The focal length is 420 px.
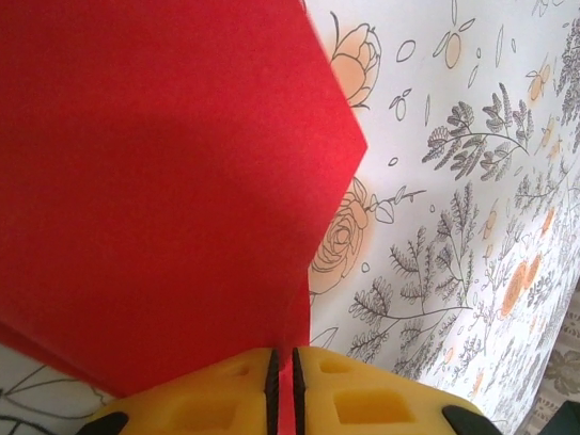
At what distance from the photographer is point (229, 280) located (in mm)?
78

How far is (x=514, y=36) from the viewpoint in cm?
14.7

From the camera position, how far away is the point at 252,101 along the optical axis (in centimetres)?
6.9

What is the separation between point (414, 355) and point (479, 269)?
2.28 inches

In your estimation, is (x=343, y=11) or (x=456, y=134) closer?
(x=343, y=11)

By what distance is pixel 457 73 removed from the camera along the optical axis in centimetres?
12.3

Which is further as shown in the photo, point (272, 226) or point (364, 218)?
point (364, 218)

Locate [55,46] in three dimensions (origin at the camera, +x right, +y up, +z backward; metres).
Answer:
(-0.027, 0.020, -0.046)

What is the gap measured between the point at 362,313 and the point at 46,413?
3.40 inches

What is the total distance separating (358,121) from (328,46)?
20mm

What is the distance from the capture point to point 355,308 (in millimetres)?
120

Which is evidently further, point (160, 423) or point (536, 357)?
point (536, 357)

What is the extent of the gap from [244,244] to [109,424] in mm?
36

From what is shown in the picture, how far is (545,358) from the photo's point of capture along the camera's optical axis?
1.758 ft

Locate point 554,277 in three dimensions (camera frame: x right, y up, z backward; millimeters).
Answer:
(245, -56, -391)

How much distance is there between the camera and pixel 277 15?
68 mm

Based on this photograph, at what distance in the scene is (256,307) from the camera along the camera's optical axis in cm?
8.6
